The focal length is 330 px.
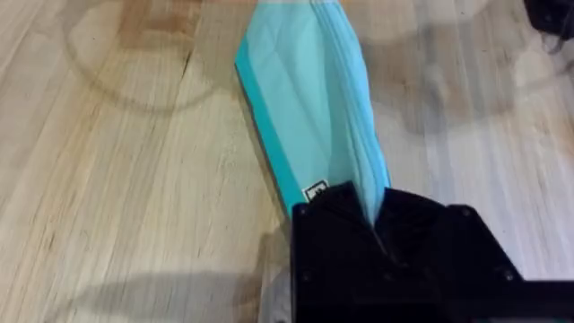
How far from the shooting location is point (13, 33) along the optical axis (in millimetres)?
281

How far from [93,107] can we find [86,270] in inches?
5.06

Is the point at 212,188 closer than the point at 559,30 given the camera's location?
Yes

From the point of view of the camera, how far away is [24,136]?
9.76 inches

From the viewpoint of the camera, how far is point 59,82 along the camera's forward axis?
27.0cm

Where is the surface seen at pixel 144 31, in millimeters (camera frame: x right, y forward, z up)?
(-129, 303, 123)

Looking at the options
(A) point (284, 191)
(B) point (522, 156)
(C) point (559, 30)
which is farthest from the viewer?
(C) point (559, 30)

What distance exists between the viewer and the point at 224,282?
0.229m

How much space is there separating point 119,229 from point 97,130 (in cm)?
8.3

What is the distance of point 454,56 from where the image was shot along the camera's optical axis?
1.161ft

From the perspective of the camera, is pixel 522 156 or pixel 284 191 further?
pixel 522 156

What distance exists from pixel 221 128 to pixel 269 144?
0.067 meters

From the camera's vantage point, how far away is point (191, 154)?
0.263 m

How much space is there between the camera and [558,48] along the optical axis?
38.7 centimetres

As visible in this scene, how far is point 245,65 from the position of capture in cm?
24.0

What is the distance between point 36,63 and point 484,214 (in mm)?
402

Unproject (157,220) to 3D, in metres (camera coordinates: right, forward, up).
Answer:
(-0.093, 0.239, -0.040)

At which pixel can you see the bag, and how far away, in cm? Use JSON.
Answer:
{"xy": [314, 108], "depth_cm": 20.2}
